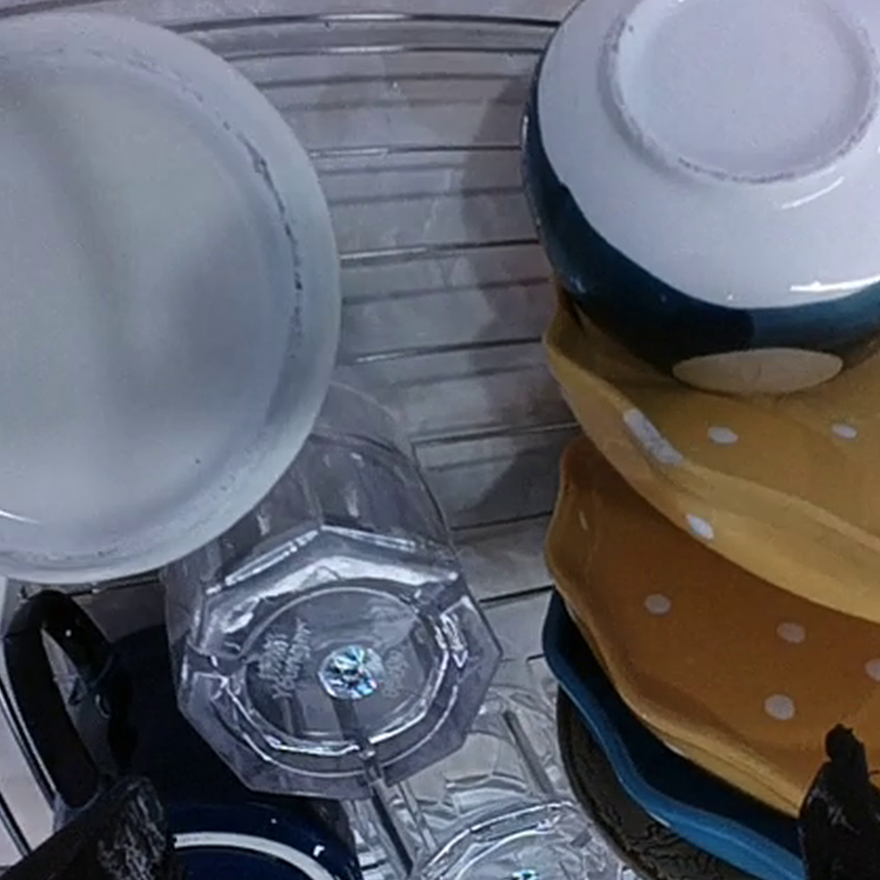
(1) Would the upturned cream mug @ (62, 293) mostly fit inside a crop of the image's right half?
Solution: no
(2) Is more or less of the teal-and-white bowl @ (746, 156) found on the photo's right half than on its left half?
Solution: more
